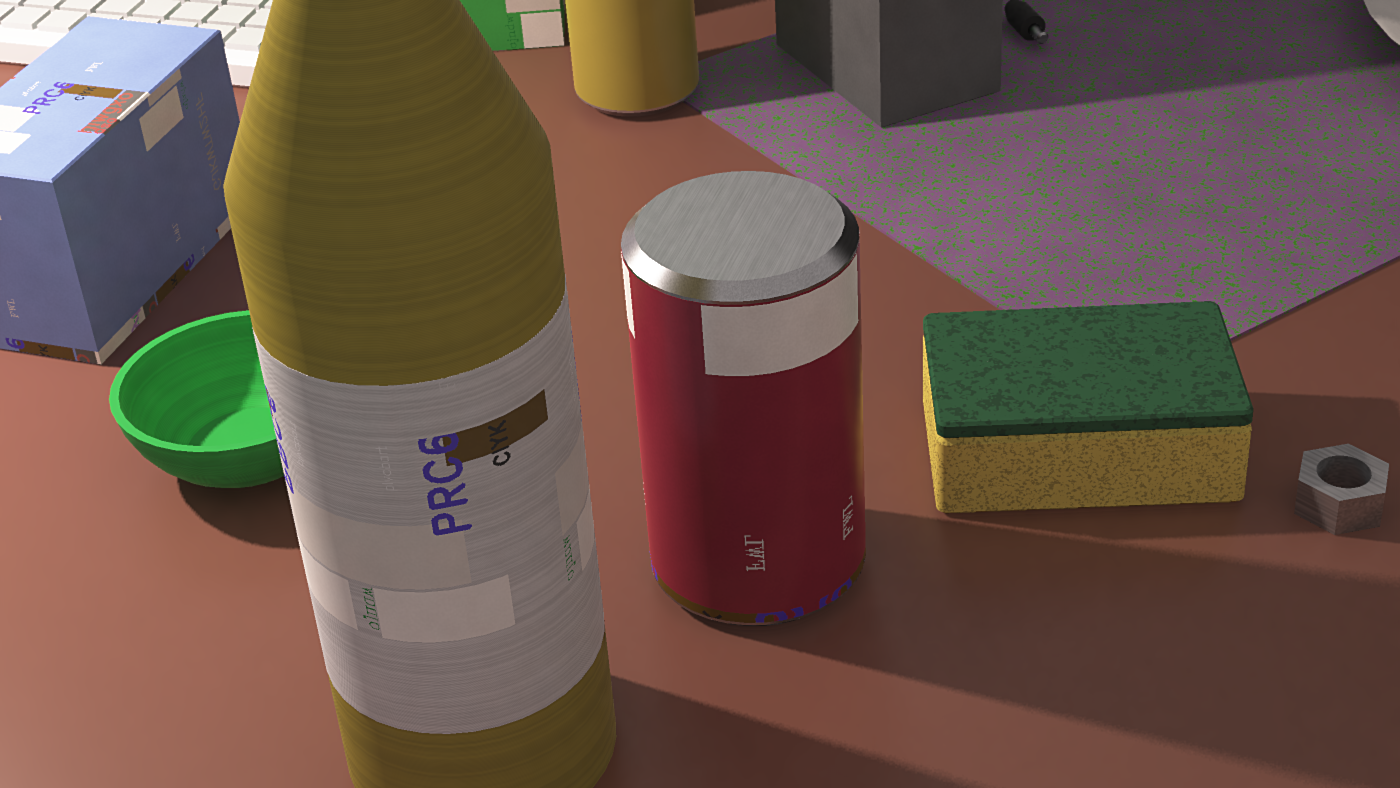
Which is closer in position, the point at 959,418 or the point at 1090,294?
the point at 959,418

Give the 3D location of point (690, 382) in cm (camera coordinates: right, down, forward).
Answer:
(-0.3, -0.3, 59.1)

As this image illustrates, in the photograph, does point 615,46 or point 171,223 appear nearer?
point 171,223

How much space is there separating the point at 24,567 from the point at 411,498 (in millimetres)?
230

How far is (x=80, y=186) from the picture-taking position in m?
0.749

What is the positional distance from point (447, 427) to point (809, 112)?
0.428m

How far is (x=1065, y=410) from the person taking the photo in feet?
2.167

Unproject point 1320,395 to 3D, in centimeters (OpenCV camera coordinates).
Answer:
(20.6, 0.1, 72.0)

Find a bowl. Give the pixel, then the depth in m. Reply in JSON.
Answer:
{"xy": [200, 404], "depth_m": 0.740}

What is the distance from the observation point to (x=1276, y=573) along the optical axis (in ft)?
2.129

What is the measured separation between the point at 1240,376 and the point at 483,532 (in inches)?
10.51

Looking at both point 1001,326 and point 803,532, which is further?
point 1001,326

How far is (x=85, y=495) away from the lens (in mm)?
716

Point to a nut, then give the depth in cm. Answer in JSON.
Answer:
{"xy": [1341, 489], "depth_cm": 65.8}

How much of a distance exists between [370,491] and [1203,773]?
0.239 metres

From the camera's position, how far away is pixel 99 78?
794 mm

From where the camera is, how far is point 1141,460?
66.6cm

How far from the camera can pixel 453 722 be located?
1.821 feet

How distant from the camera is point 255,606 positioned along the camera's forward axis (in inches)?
26.16
